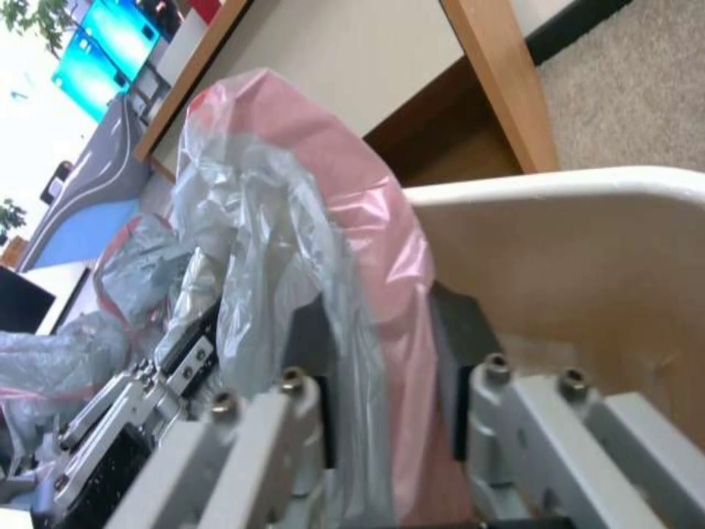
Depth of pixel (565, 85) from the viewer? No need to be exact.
62 cm
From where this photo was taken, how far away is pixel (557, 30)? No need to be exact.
64 cm
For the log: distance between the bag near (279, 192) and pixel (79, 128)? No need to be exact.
651 cm
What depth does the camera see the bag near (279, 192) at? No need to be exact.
14 cm
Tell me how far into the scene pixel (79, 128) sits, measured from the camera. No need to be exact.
513 cm
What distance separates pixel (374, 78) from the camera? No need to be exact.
36 cm
